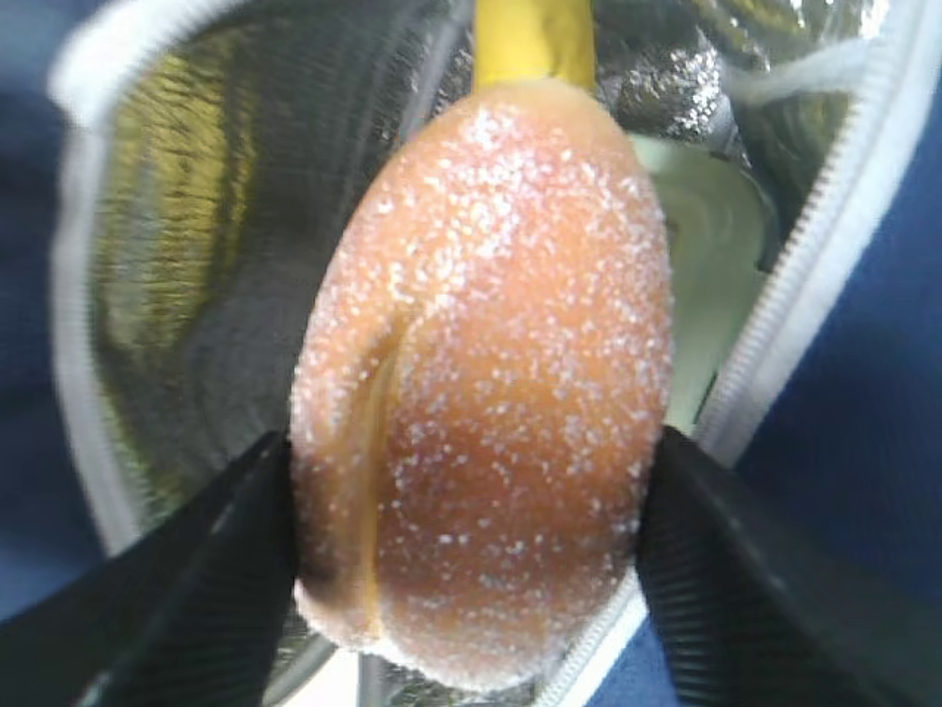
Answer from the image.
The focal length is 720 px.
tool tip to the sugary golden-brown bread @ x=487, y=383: 3.2 centimeters
